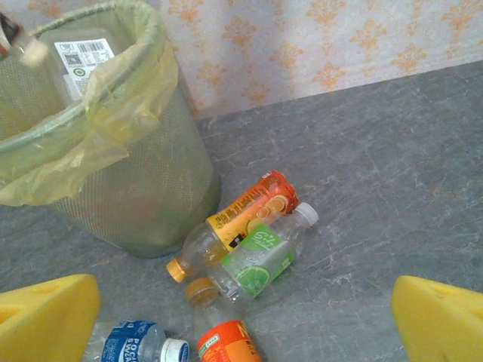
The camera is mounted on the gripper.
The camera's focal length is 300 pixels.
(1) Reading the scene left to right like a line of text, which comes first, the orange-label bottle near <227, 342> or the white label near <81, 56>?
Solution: the white label
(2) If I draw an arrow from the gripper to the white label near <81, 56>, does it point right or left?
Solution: left
